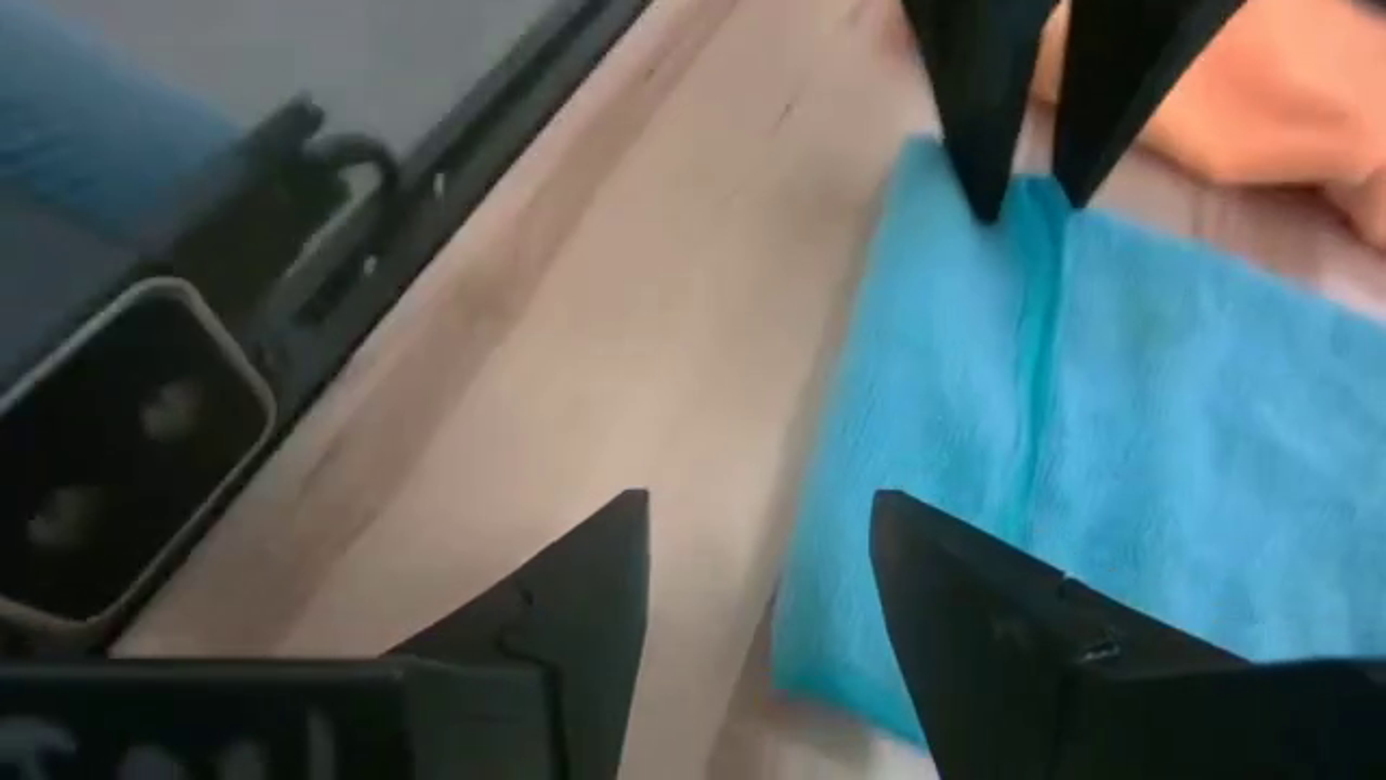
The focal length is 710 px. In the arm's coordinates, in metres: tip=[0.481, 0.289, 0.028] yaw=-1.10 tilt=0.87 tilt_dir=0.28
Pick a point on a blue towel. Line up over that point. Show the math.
Blue towel: pixel (1118, 397)
Going straight down, the gripper lands at: (704, 571)
Offset right in the picture ≈ 0.111 m
Offset up in the picture ≈ 0.051 m
Picture right, in the arm's axes = (cos(yaw), sin(yaw)) = (cos(-1.10), sin(-1.10)) = (0.454, -0.891)
Picture up, in the arm's axes = (-sin(yaw), cos(yaw)) = (0.891, 0.454)
Move = offset right · picture right + offset up · picture up = 0.111 · (0.454, -0.891) + 0.051 · (0.891, 0.454) = (0.096, -0.076) m
New position = tip + move = (0.481, 0.289) + (0.096, -0.076) = (0.577, 0.213) m
Length of the move = √(0.096² + (-0.076)²) = 0.122 m
Already lined up (within 0.02 m)? 0.122 ≥ 0.02, so no
